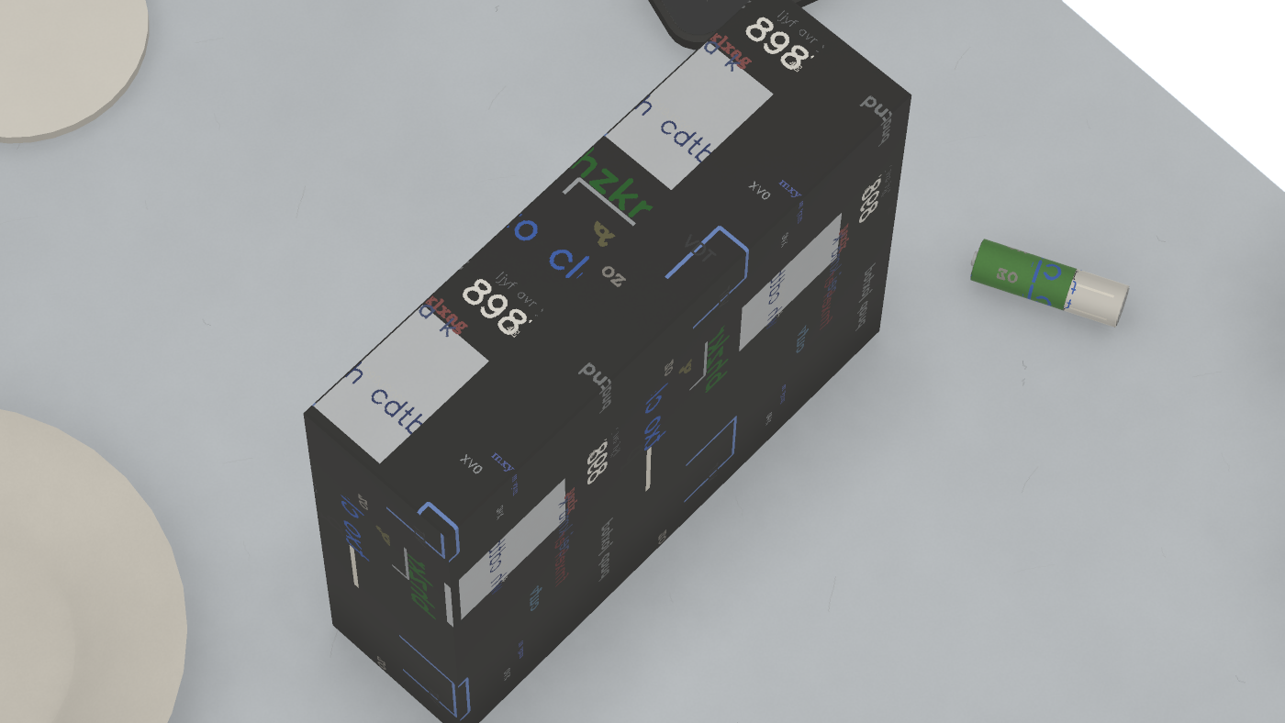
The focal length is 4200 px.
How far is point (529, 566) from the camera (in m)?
1.24
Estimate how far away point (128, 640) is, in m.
1.30
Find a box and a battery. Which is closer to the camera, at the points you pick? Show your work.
Box: pixel (608, 359), depth ≈ 118.9 cm
Battery: pixel (1049, 283), depth ≈ 136.0 cm
Depths: 118.9 < 136.0
Closer: box
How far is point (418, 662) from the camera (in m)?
1.27
